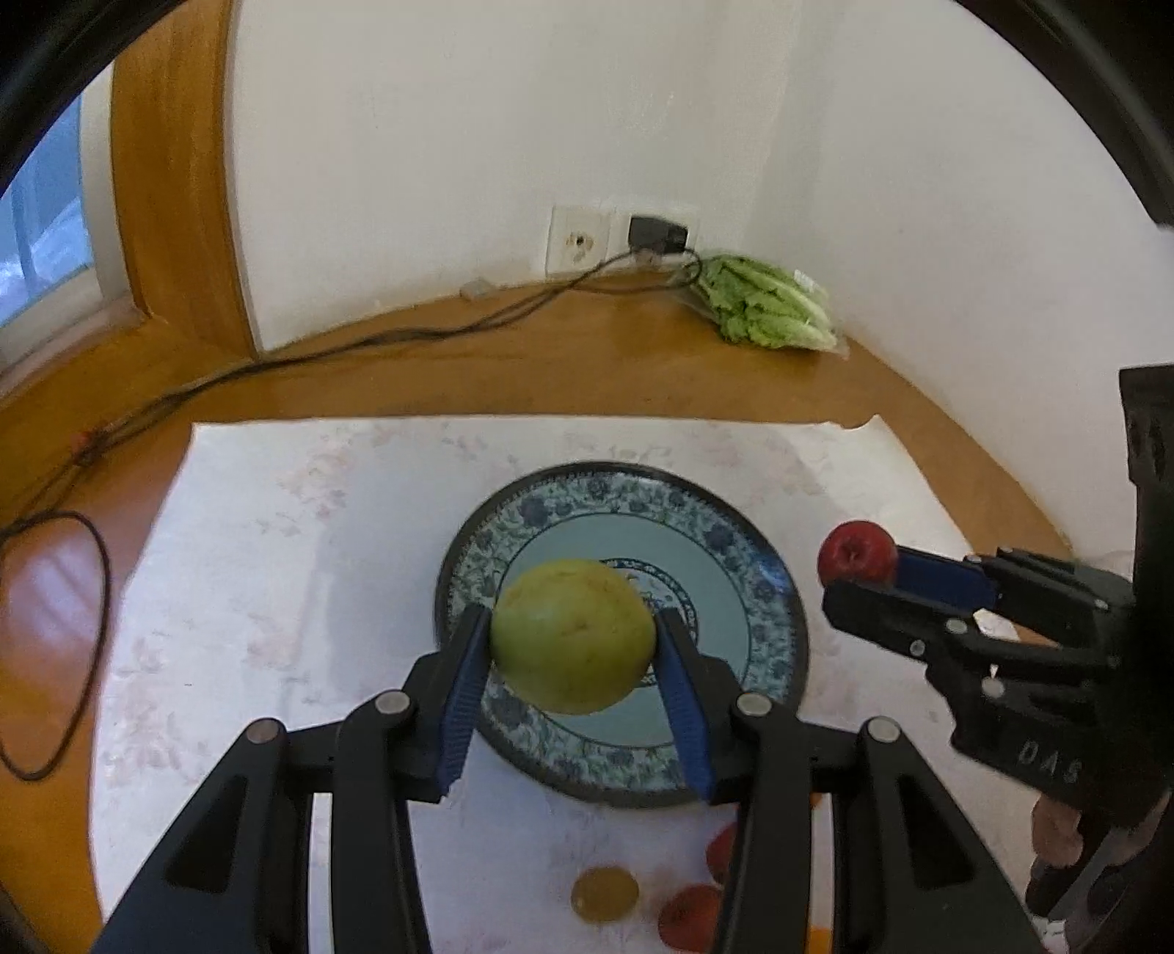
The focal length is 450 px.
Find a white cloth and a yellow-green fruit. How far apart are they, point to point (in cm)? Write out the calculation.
White cloth: at (292, 529), depth ≈ 21.0 cm
Yellow-green fruit: at (571, 635), depth ≈ 9.7 cm
Offset across the image ≈ 15.0 cm
Depth offset = 21.0 - 9.7 = 11.3 cm
Straight-line distance = sqrt(offset across the image^2 + depth offset^2) = sqrt(15.0^2 + 11.3^2) = 18.8 cm
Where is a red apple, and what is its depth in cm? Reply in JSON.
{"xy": [855, 551], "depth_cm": 12.8}
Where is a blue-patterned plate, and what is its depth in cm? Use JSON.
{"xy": [761, 566], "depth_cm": 22.3}
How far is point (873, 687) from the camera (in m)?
0.192
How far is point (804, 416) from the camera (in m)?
0.373
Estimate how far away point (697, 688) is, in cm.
8.3
